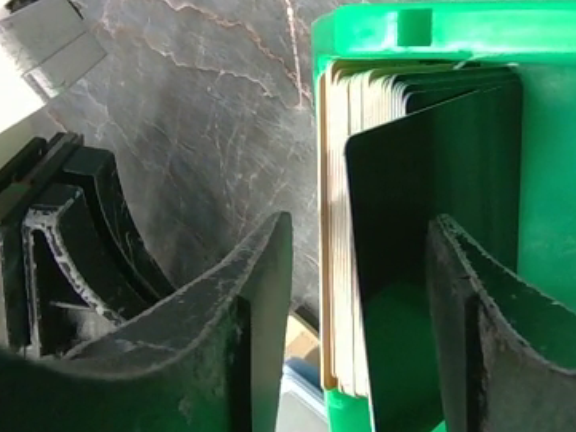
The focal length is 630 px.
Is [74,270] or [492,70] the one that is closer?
[492,70]

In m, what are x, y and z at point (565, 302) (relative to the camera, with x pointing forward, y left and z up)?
(0.166, -0.076, -0.024)

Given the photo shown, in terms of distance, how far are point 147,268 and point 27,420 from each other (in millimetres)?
206

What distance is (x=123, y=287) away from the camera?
229mm

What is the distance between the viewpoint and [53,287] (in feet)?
0.710

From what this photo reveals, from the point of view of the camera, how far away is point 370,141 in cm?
11.3

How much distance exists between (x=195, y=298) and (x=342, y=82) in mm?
63

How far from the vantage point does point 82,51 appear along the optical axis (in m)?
0.187

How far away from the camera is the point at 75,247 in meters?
0.208

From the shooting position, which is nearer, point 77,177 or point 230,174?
point 77,177

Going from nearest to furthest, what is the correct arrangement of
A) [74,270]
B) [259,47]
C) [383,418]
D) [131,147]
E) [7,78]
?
[383,418], [7,78], [74,270], [259,47], [131,147]

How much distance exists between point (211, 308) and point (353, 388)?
83 mm

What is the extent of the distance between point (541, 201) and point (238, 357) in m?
0.108

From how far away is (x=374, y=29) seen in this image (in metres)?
0.123

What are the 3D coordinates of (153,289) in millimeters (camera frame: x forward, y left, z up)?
(246, 49, -27)

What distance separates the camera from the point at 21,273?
0.672 feet

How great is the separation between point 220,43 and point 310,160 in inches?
2.31

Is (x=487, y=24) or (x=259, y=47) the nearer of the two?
(x=487, y=24)

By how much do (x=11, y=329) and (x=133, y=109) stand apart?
11.1 centimetres

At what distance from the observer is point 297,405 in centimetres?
25.9

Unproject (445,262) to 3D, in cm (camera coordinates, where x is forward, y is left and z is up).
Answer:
(11.1, -2.8, -0.8)

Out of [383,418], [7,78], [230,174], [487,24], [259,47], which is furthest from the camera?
[230,174]

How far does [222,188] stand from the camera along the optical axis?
25.9 cm
